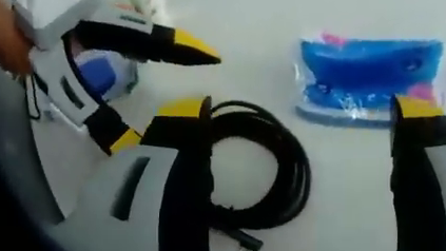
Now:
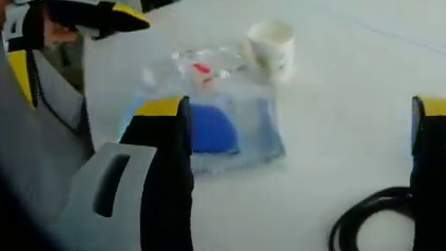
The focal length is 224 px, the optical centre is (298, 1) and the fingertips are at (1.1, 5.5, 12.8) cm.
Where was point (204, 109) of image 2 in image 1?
[97, 63]
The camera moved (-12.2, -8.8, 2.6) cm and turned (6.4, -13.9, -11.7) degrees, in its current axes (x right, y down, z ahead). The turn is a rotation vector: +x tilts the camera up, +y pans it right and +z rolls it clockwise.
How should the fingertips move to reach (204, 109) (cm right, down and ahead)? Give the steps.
In image 1: (97, 63)
Lens distortion: too large to triangulate
Depth by eye ≈ 25.2 cm
Right of the camera ≈ -12.5 cm
Down from the camera ≈ 14.1 cm
From the fingertips = (right, down, depth) - fingertips = (-12.5, 14.1, 25.2) - (1.1, 5.5, 12.8) = (-13.6, 8.6, 12.4) cm
Between the fingers? no
